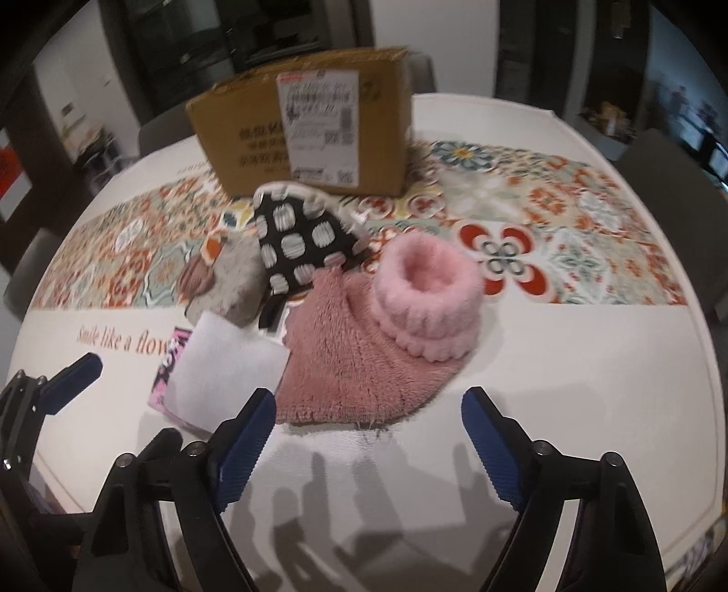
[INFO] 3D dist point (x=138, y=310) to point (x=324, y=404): 10.0 in.
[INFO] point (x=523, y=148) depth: 13.0 in.
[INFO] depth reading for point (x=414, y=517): 5.3 in.
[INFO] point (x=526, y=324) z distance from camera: 7.4 in.
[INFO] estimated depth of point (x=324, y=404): 6.2 in.
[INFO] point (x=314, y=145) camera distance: 9.0 in.
